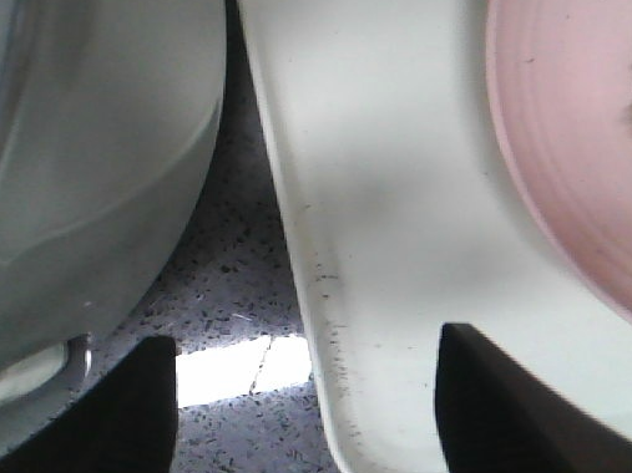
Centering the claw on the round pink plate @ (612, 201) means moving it 105 mm right and 0 mm up.
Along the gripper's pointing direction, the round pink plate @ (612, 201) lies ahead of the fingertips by 92 mm.
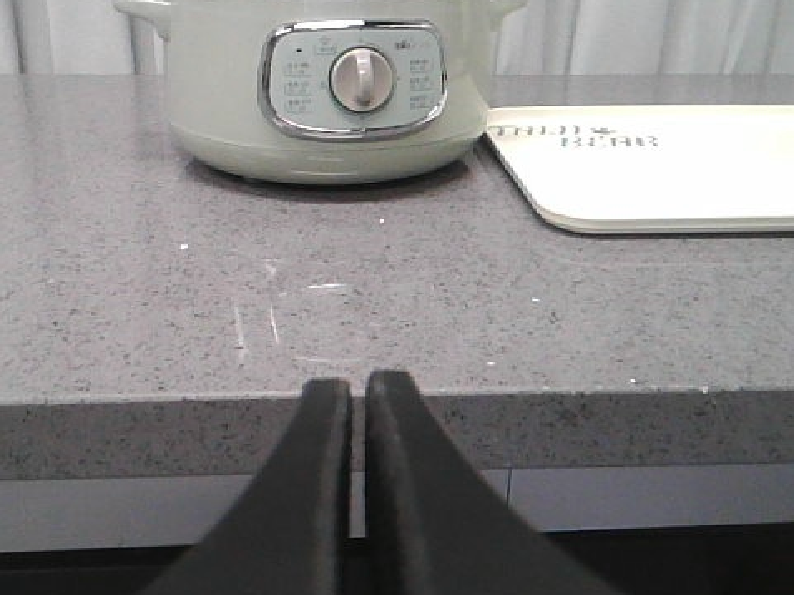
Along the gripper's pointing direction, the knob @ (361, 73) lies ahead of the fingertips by 396 mm.
